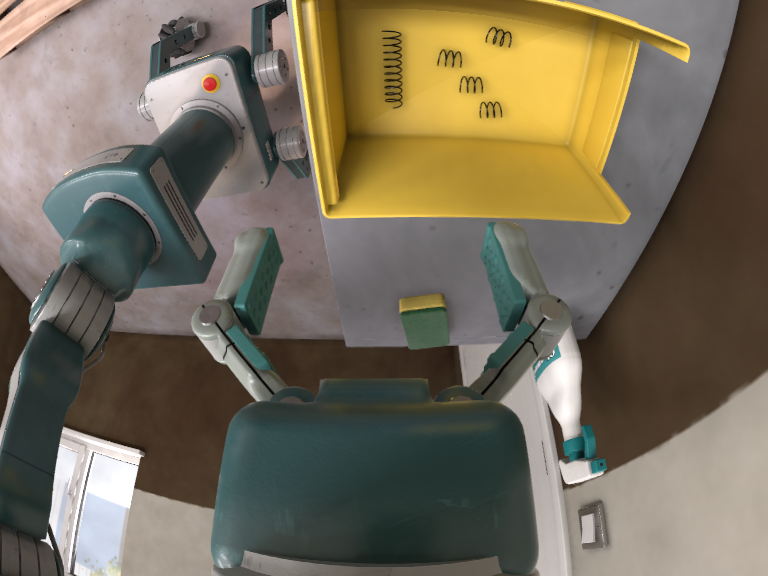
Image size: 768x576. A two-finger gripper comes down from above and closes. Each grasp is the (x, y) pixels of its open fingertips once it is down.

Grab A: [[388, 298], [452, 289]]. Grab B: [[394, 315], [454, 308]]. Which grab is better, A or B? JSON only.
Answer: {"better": "B", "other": "slips"}

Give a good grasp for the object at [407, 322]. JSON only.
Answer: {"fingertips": [[397, 320], [453, 313]]}

